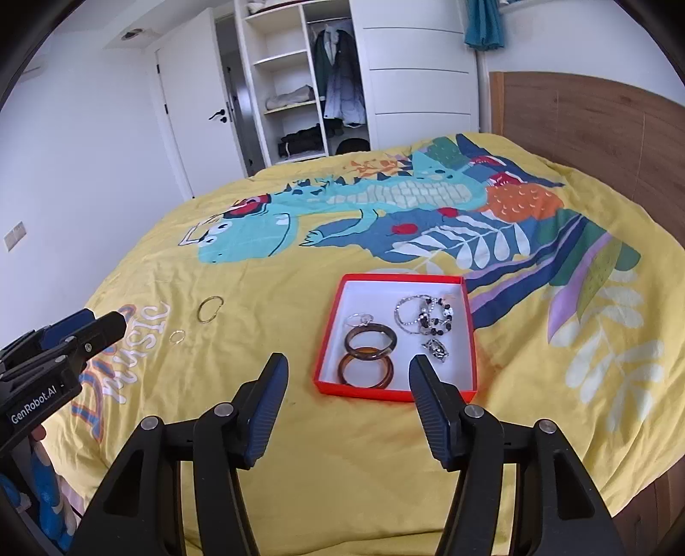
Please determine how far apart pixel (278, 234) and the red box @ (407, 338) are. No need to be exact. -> About 46 cm
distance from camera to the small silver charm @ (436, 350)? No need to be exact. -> About 34 cm
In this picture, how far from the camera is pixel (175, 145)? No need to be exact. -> About 177 cm
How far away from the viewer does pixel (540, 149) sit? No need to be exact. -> About 82 cm
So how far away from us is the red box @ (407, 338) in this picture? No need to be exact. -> About 38 cm
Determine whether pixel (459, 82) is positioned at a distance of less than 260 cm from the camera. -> Yes
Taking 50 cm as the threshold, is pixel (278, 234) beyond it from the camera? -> Yes
